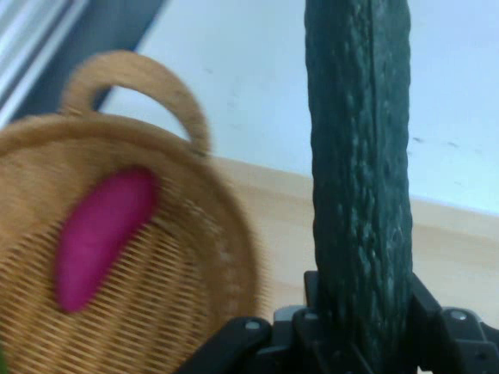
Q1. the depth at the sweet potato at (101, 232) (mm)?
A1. 360

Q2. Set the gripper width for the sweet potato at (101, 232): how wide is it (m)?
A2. 0.043

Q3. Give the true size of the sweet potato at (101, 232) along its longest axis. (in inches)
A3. 4.1

